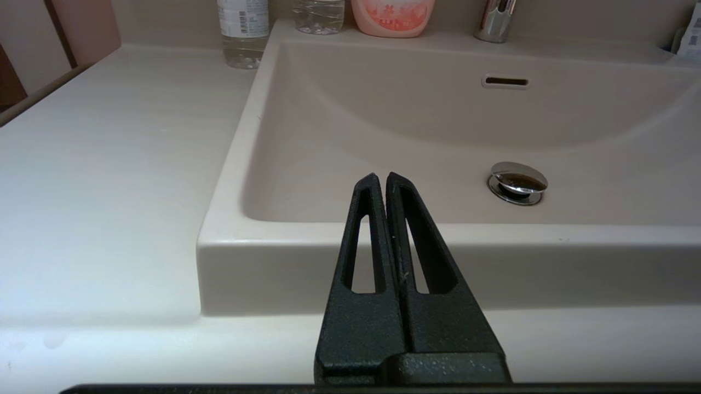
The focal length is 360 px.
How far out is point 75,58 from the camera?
0.523m

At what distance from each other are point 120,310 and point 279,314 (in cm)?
8.9

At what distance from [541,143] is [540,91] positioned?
0.226 ft

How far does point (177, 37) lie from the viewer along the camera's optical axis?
49.9 centimetres

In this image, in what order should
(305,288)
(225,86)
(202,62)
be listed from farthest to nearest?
(202,62) → (225,86) → (305,288)

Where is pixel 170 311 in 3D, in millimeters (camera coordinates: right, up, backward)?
(-98, -61, -200)

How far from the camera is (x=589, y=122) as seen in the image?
18.87 inches

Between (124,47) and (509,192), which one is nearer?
(509,192)

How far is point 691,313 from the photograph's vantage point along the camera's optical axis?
216mm

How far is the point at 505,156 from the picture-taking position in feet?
1.568

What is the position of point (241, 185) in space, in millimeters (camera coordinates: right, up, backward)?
(-55, 9, -188)

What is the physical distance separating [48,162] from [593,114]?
0.607 meters

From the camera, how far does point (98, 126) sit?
0.332m

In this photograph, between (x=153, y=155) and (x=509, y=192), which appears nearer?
(x=153, y=155)

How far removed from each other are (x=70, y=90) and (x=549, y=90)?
0.564 m

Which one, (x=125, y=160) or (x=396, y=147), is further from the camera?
(x=396, y=147)

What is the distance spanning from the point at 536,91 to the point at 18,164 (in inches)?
21.61

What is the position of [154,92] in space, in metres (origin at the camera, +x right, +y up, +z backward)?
(-0.210, 0.120, -0.390)

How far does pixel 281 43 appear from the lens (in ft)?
1.339

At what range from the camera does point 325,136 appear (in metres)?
0.393

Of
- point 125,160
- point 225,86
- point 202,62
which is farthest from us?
point 202,62

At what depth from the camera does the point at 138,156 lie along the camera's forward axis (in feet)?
0.998

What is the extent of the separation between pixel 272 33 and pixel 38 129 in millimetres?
258
